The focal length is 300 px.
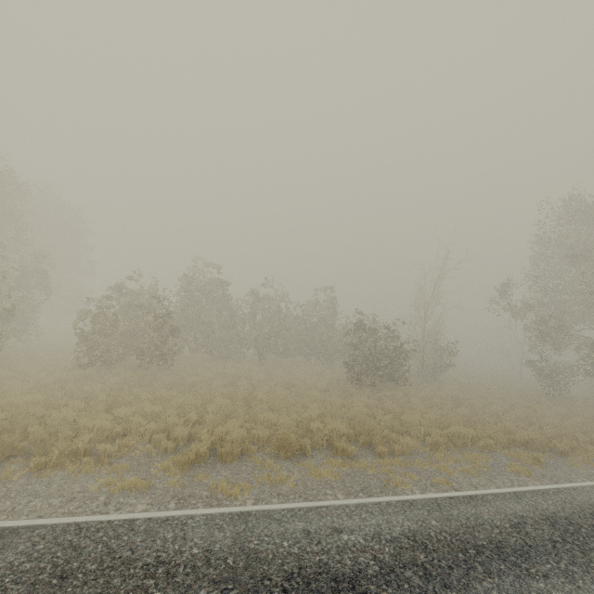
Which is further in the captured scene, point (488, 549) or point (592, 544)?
point (592, 544)

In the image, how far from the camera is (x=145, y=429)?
8984 millimetres

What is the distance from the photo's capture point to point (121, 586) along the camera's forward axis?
11.9 feet

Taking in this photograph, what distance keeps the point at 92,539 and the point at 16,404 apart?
7.35 m

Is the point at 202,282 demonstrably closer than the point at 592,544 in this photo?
No

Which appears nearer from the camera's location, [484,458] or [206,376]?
[484,458]

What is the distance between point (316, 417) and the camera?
36.2 feet

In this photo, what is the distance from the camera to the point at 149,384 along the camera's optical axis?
13.4 meters

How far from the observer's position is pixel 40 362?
15.7 m

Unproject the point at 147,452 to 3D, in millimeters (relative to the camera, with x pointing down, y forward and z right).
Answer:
(3969, 7582, -3827)

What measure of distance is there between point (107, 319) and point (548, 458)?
760 inches

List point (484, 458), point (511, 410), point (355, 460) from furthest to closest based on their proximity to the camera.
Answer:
point (511, 410) > point (484, 458) > point (355, 460)

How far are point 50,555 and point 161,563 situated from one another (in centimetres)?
147

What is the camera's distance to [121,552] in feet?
13.6

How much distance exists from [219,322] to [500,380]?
26552mm

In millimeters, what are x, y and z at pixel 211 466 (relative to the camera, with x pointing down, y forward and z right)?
(4121, 7227, -2089)

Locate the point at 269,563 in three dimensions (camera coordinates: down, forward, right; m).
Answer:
(3.79, 4.21, -0.39)

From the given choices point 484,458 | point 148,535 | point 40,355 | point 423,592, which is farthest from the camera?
point 40,355

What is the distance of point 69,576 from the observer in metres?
3.70

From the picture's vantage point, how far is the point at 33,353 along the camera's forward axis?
17328mm

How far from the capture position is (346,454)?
866 centimetres

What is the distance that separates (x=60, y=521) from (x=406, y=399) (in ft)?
51.8
